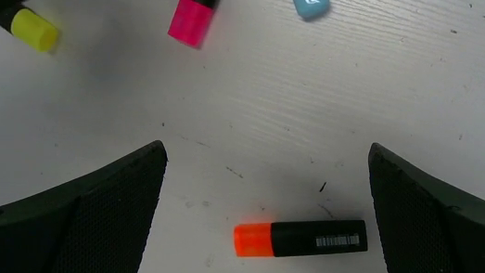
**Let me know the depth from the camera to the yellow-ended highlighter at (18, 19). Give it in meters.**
0.310 meters

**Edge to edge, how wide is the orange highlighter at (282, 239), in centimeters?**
2.6 centimeters

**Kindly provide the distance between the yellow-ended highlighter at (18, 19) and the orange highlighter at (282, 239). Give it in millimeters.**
290 millimeters

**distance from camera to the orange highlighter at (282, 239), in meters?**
0.280 meters

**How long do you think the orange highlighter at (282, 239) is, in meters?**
0.104 meters

